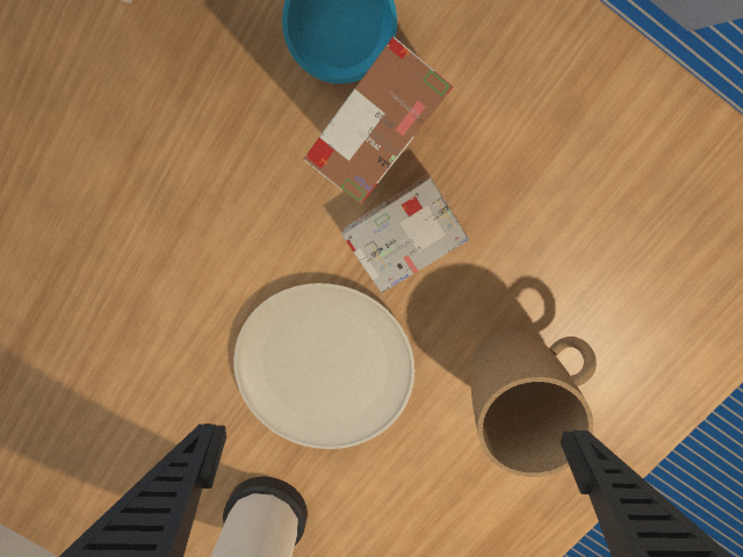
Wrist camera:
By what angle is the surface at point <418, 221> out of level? 0 deg
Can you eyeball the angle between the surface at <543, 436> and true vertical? 2 deg
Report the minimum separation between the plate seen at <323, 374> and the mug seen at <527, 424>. 54 millimetres
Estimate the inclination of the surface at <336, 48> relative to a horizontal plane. 0 deg
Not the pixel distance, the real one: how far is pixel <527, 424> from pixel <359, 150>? 316 millimetres
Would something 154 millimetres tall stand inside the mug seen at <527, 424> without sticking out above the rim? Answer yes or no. no
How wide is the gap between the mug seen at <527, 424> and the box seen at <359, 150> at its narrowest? 185 millimetres
